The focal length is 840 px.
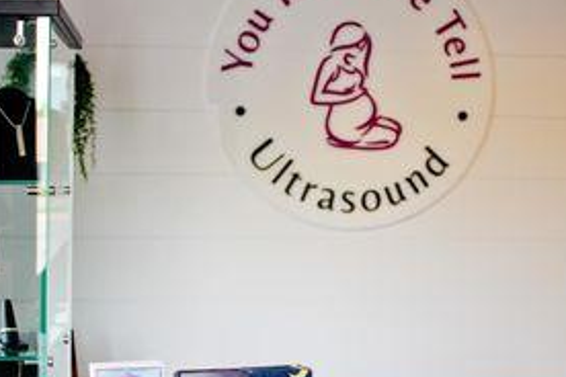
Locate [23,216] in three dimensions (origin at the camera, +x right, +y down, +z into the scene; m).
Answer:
(-0.45, 0.05, 1.45)

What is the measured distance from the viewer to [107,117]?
2759 mm

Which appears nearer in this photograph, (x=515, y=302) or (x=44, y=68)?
(x=44, y=68)

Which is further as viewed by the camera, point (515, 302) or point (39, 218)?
point (515, 302)

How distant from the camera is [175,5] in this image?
2.80 meters

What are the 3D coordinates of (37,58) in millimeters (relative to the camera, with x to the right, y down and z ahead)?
(-423, -225, 1437)

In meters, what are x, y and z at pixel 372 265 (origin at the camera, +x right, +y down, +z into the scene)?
(0.30, 0.26, 2.87)

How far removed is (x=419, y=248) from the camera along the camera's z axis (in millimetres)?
2899

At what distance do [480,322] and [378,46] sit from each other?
1.01 metres

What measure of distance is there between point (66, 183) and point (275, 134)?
3.94 feet

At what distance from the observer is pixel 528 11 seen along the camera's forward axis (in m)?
2.96

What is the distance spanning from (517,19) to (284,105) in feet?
2.82

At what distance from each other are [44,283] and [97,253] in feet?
4.39

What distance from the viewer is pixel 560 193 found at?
298cm

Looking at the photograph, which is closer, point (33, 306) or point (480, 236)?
point (33, 306)

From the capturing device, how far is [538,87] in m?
2.96

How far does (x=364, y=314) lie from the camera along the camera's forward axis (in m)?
2.87

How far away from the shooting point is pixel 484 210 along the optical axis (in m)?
2.94

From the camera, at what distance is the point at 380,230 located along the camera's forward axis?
2.87 meters

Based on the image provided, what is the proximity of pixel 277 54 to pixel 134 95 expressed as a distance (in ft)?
1.62

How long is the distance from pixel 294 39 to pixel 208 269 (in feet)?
2.68
